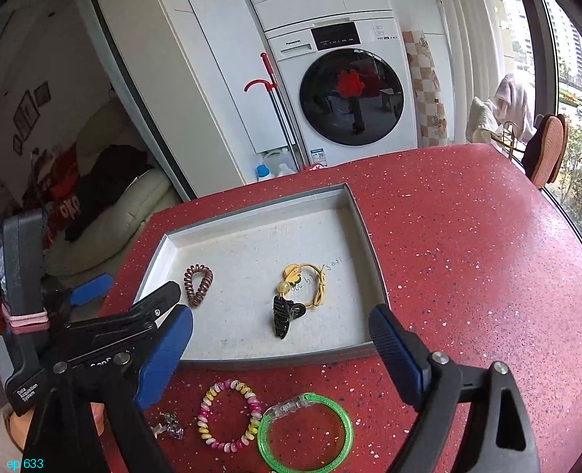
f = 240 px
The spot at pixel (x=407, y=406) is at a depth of 14 centimeters.
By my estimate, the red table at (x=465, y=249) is 22 centimeters from the camera.
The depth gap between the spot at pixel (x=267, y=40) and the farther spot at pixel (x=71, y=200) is 48 centimeters.
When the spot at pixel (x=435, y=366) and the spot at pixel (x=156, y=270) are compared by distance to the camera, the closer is the spot at pixel (x=435, y=366).
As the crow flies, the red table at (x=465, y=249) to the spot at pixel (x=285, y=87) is 105 centimeters.
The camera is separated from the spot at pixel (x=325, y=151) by 120 centimeters.
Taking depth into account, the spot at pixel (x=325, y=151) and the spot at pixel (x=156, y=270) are 107 centimeters apart.
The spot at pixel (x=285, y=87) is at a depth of 97 centimeters.
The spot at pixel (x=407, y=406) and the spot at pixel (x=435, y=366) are 12 centimeters apart.
